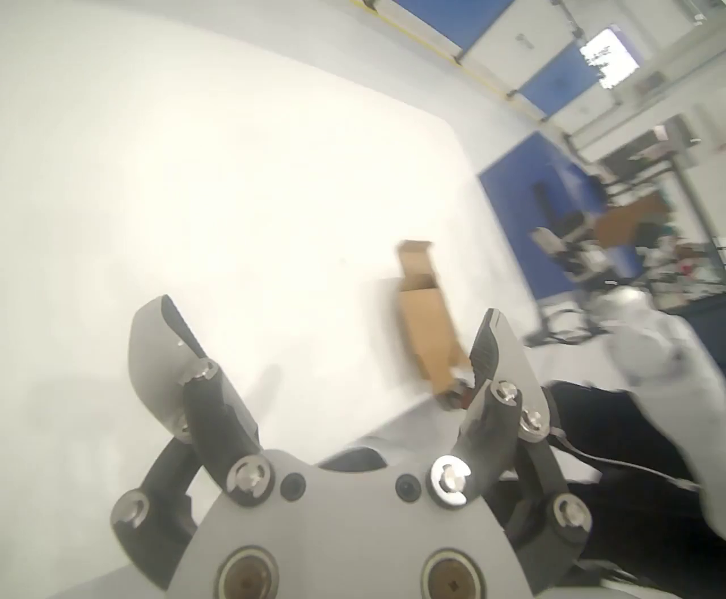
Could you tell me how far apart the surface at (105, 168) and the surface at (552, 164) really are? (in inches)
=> Around 33 in.
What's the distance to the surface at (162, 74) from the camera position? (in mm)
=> Depth: 311 mm.
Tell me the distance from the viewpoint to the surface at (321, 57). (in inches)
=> Somewhere near 69 in.
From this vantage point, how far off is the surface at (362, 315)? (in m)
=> Roughly 0.36 m from the viewpoint.
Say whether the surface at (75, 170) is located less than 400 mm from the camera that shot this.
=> Yes.
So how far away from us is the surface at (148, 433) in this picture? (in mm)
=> Estimated at 202 mm.
